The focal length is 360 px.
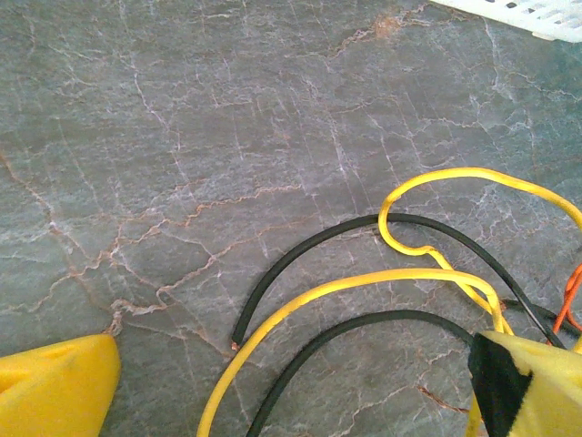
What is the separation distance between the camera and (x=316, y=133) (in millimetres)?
131

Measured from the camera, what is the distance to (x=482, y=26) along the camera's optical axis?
0.573ft

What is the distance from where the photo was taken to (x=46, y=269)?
9.5 cm

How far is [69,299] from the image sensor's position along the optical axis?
0.096m

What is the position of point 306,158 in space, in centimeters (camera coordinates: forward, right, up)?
(12.8, 0.7, 2.2)

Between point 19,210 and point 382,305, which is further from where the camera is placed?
point 382,305

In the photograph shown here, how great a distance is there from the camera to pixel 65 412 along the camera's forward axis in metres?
0.075

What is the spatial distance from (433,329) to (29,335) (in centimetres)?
12.8

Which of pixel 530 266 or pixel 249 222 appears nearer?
pixel 249 222

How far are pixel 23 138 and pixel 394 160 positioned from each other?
0.406 ft

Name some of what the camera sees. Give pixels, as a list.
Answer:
- orange-red strand (571, 291)
- round yellow cable (364, 278)

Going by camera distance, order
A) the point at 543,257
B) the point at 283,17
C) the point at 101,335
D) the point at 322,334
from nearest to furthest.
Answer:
1. the point at 101,335
2. the point at 322,334
3. the point at 283,17
4. the point at 543,257

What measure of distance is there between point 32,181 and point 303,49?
102 millimetres

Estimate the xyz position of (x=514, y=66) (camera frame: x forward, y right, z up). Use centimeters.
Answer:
(17.7, 11.4, 7.7)

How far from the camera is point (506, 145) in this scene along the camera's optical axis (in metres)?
0.164

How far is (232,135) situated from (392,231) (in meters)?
0.068

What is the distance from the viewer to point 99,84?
0.109 meters

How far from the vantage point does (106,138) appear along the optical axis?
107mm
